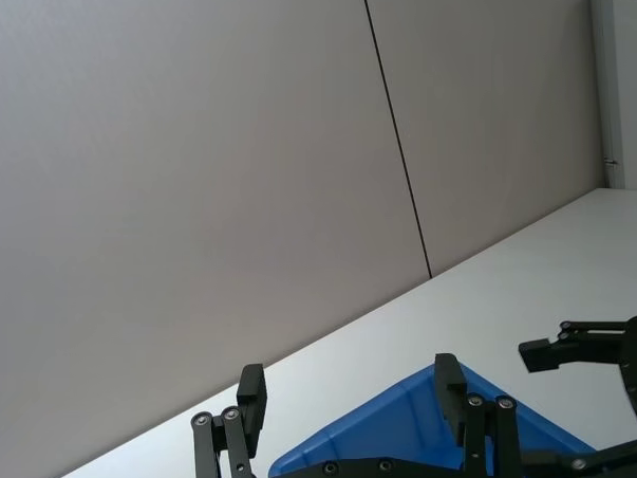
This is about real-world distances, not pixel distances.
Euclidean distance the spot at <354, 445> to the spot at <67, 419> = 34 centimeters
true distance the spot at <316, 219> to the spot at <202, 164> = 16 centimeters
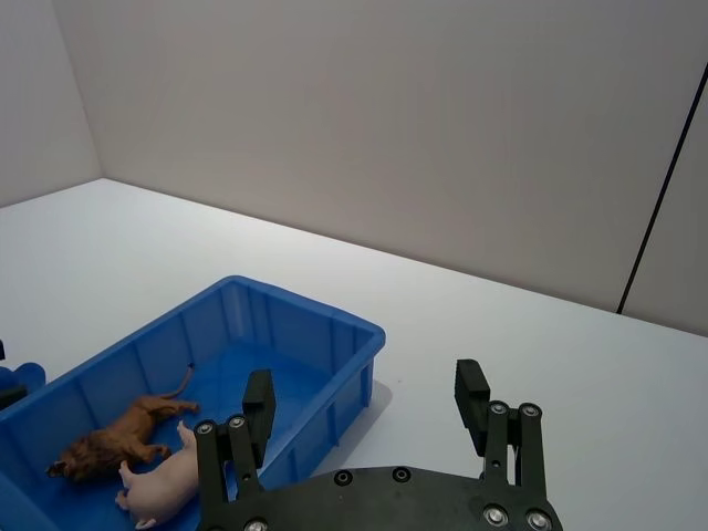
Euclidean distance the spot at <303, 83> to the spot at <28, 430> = 48 centimeters
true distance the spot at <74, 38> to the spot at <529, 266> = 86 centimeters
